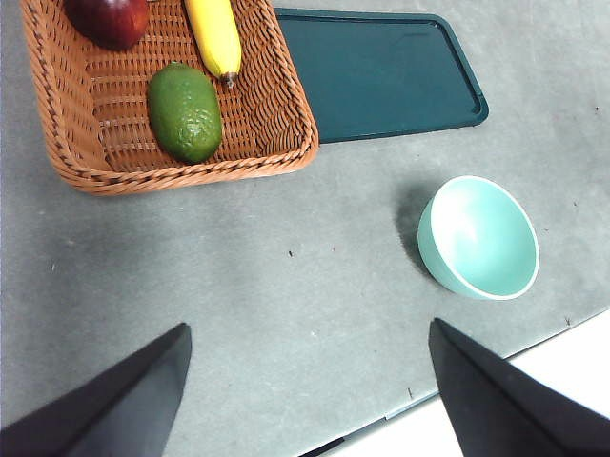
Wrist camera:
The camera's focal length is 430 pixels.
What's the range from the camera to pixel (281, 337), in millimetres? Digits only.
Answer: 354
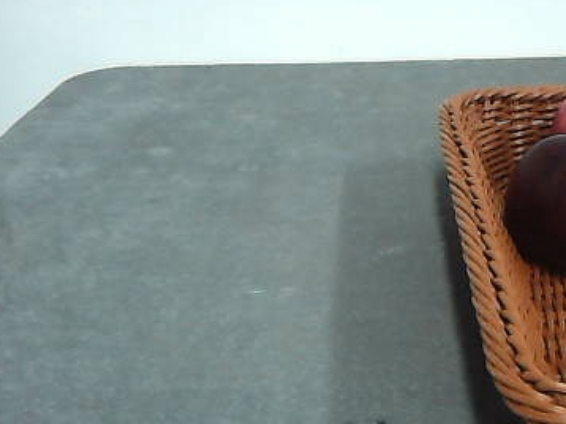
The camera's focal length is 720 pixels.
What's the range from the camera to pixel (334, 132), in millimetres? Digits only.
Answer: 557
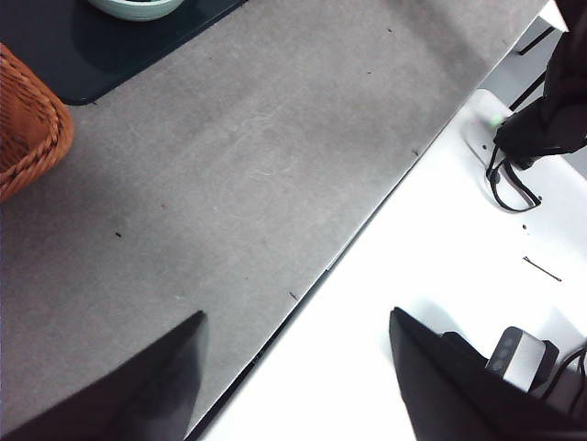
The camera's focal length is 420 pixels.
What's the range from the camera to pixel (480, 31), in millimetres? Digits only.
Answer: 564
